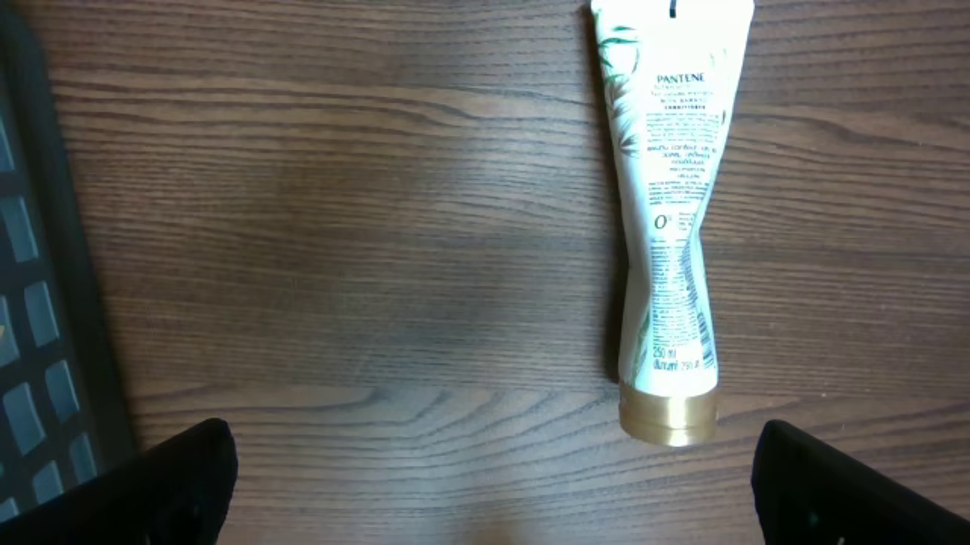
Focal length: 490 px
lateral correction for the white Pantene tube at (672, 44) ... right
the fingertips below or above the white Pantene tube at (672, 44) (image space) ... below
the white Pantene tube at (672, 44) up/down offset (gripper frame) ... up by 6.8 cm
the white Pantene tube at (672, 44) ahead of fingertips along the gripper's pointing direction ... 17.4 cm
